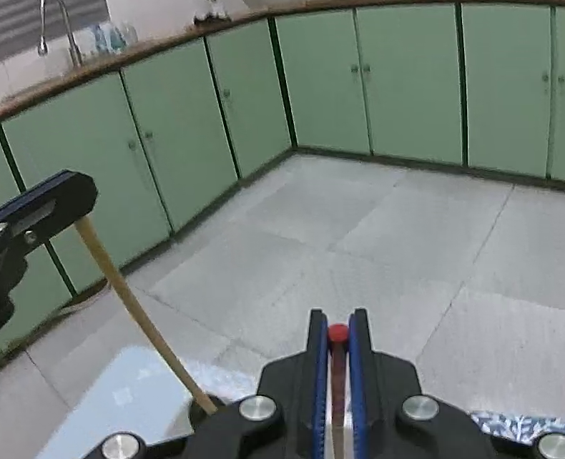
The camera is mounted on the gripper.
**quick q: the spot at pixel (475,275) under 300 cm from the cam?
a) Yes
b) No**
a

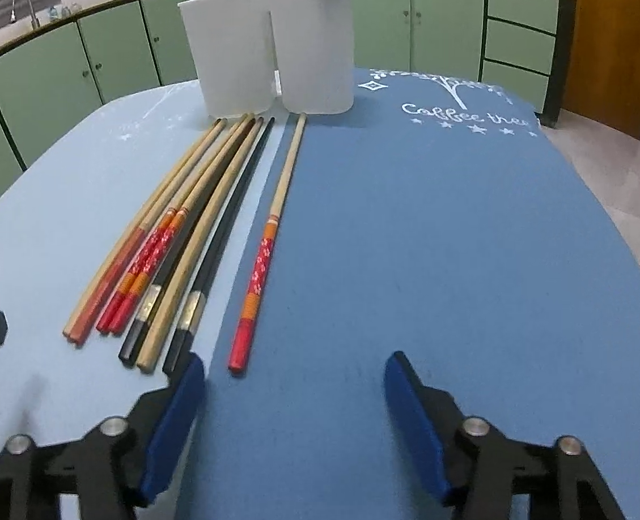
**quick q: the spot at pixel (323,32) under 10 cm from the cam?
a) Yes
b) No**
b

